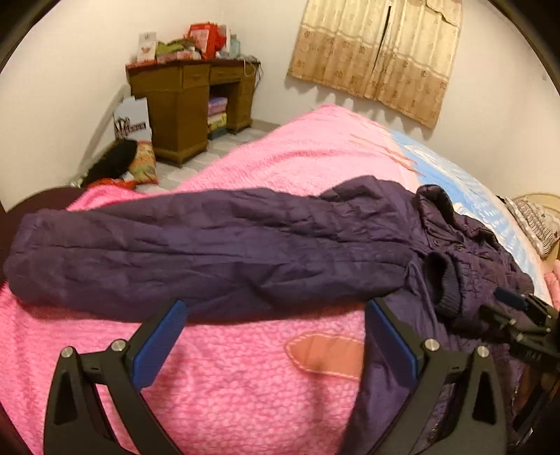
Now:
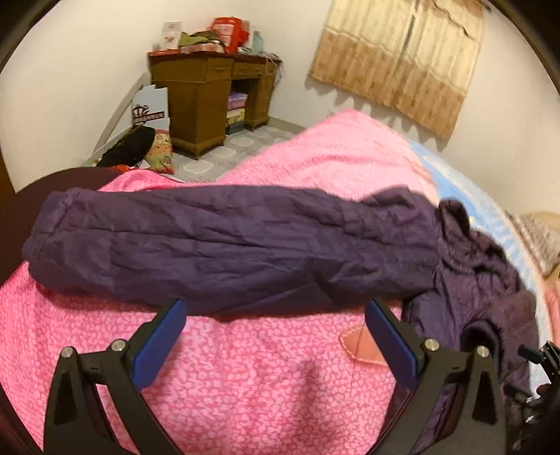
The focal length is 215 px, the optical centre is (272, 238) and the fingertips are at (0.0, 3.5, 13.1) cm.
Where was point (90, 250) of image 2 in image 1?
[49, 266]
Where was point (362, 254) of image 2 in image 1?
[308, 254]
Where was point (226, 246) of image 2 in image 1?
[154, 256]
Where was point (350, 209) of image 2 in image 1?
[299, 206]
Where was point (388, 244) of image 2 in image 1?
[345, 242]
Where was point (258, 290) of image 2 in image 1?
[187, 298]
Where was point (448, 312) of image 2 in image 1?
[425, 311]
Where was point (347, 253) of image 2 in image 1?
[287, 255]
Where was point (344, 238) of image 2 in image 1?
[289, 239]
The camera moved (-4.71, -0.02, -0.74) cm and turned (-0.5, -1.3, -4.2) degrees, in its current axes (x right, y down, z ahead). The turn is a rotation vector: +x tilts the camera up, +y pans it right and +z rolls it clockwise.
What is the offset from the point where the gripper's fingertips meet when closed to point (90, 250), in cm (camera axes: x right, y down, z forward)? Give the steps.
Match in image 1: (49, 266)
Lens distortion: too large to triangulate
Estimated depth ≈ 11.0 cm
Right of the camera ≈ -12.7 cm
Down from the camera ≈ 0.9 cm
From the fingertips = (right, down, depth) - fingertips = (-12.7, 0.9, 11.0) - (0.0, 3.5, 13.1) = (-12.7, -2.6, -2.1) cm
Is that point where the fingertips would close? no
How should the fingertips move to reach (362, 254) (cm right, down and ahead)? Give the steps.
Match in image 1: (308, 254)
Lens distortion: too large to triangulate
Estimated depth ≈ 17.1 cm
Right of the camera ≈ 7.7 cm
Down from the camera ≈ 1.3 cm
From the fingertips = (right, down, depth) - fingertips = (7.7, 1.3, 17.1) - (0.0, 3.5, 13.1) = (7.7, -2.2, 4.0) cm
Is that point where the fingertips would close? no
